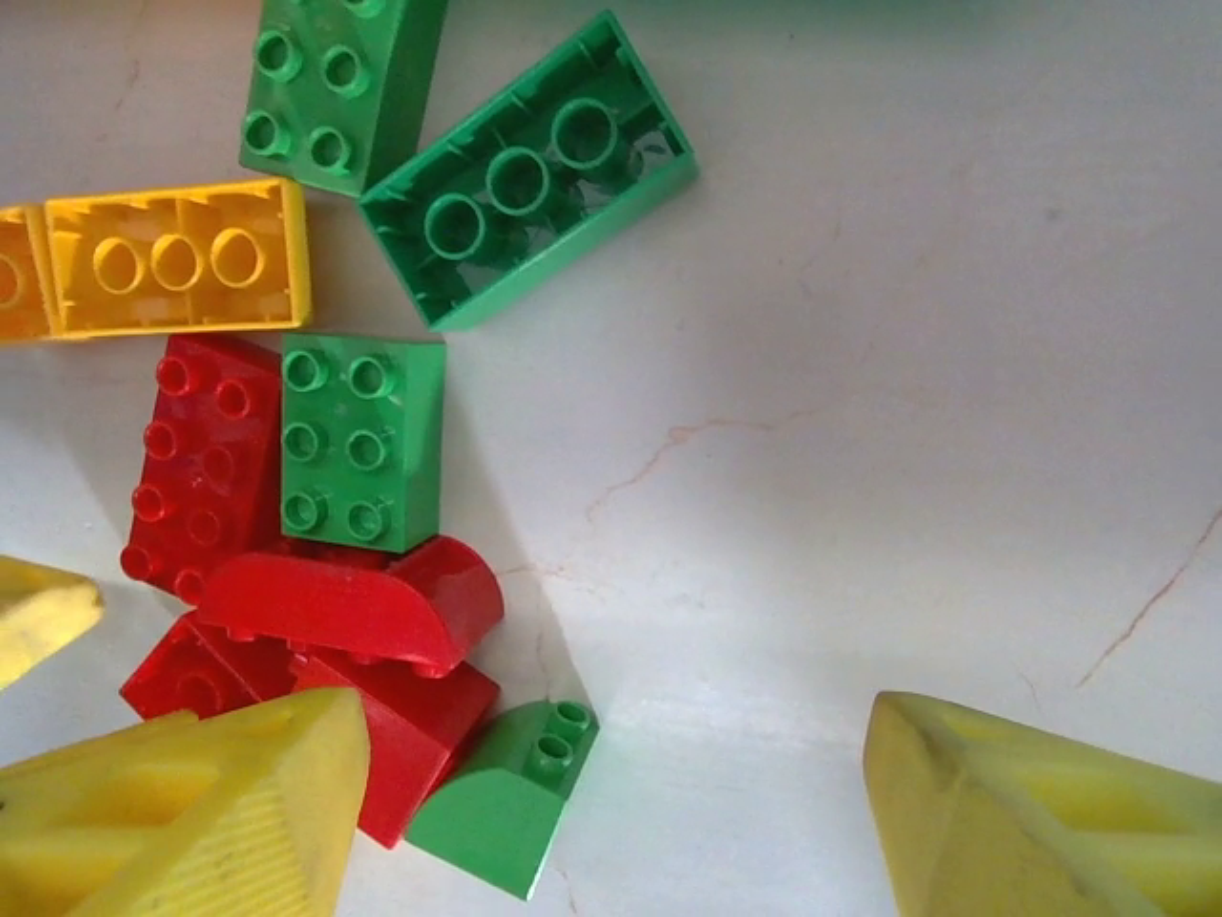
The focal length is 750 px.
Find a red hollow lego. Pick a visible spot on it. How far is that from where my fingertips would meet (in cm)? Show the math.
Where the fingertips would meet: at (618, 726), depth ≈ 9.4 cm
Red hollow lego: at (422, 610), depth ≈ 15.7 cm
Forward = object depth - fingertip depth = 15.7 - 9.4 = 6.3 cm
Right of the fingertips ≈ -4.0 cm
Down from the fingertips ≈ -0.2 cm
Straight-line distance = √(forward² + right² + down²) = √(6.3² + (-4.0)² + (-0.2)²) = 7.5 cm
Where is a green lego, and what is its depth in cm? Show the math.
Location: (579, 148)
Edge pixels: (395, 270), (656, 90)
Span in pixels = √((656 - 395)² + (270 - 90)²) = 317 px
True span ≈ 6.3 cm
Depth = focal length × true span / span in pixels = 750 × 6.3 / 317 = 14.9 cm
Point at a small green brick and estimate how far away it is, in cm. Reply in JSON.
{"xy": [489, 822], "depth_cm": 16.2}
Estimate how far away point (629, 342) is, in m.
0.171
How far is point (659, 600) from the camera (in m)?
0.179
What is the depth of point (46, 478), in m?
0.213
